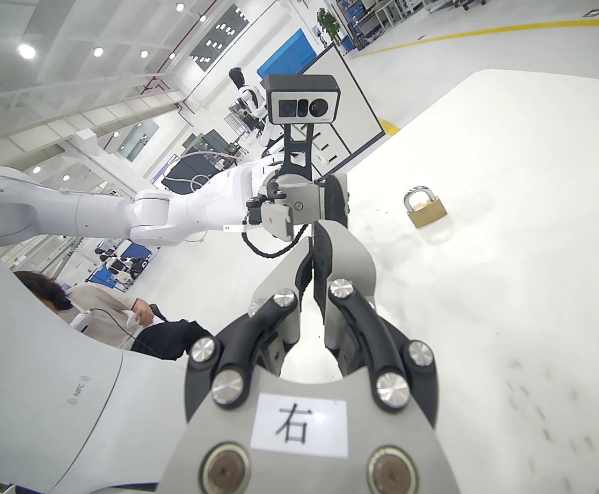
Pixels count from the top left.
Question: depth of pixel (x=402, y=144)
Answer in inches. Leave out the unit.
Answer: 18.8

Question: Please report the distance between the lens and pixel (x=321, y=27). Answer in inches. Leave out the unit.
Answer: 194.4

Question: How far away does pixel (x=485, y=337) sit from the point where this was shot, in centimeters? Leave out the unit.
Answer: 19.3

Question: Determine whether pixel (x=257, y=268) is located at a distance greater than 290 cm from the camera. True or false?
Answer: false

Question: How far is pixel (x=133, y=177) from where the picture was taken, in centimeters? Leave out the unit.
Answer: 383.2

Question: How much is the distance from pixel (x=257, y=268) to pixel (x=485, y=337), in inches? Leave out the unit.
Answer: 84.7

